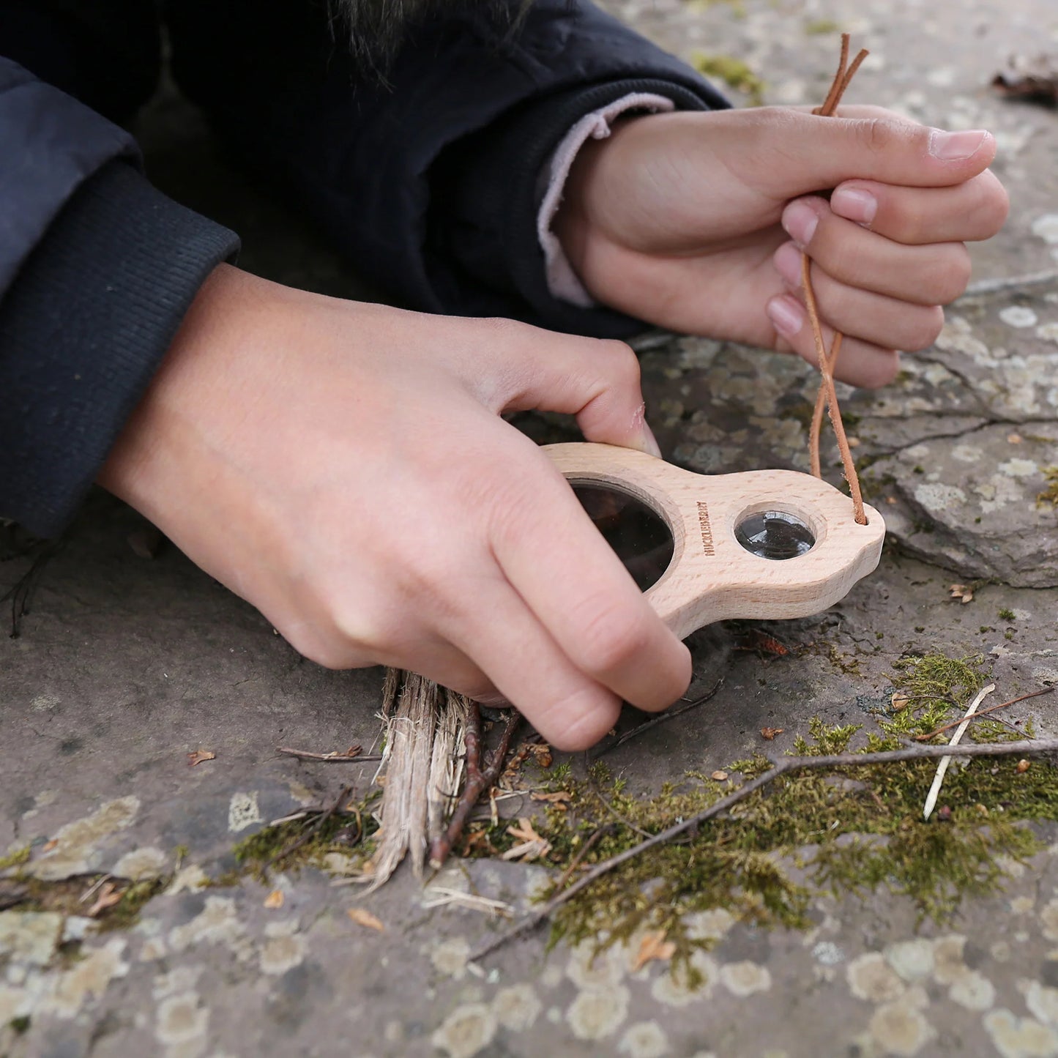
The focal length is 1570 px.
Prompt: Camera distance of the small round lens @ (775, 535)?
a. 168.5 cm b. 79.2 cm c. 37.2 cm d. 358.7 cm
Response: c

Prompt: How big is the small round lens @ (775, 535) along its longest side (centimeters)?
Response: 1.9 cm

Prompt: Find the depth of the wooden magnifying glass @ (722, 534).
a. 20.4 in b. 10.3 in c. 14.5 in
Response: c

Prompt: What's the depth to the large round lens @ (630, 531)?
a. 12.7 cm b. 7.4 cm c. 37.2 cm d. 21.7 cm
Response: c

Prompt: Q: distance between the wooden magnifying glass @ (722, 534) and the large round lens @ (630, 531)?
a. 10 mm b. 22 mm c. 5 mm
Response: b

